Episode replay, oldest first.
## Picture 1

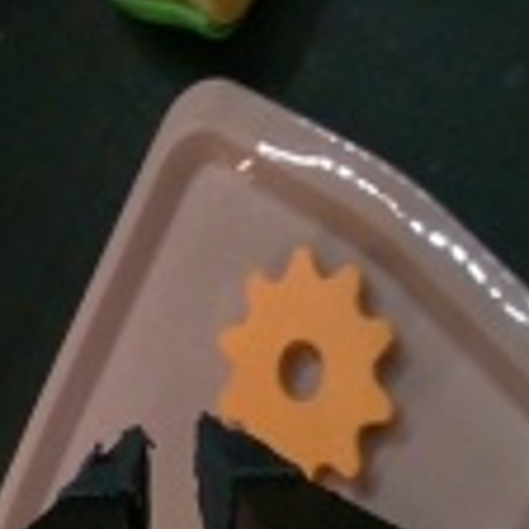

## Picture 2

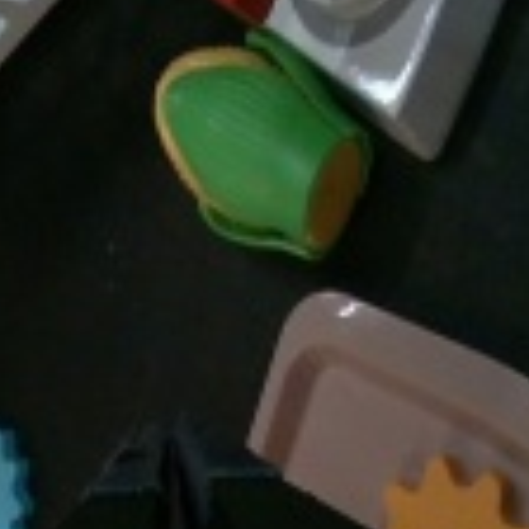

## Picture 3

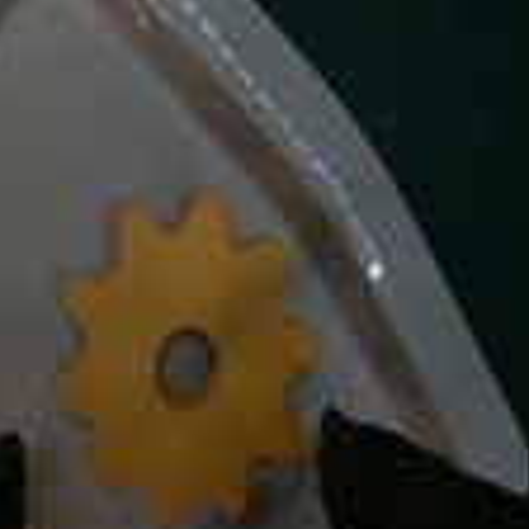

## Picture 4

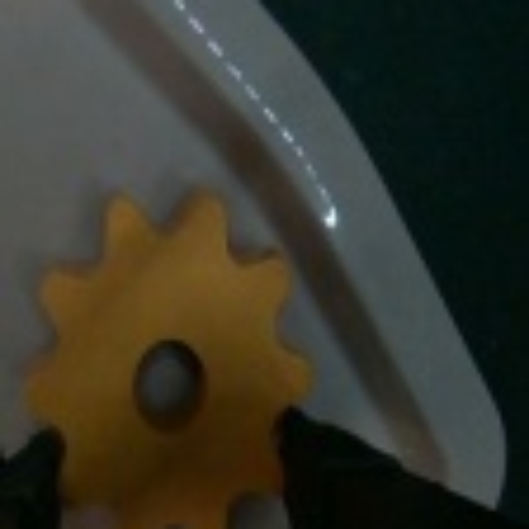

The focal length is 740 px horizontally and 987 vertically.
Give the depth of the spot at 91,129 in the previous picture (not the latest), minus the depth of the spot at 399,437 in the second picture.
-93 mm
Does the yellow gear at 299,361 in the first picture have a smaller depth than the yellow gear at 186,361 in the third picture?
No
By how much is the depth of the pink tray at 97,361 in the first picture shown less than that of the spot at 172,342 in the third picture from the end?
43 mm
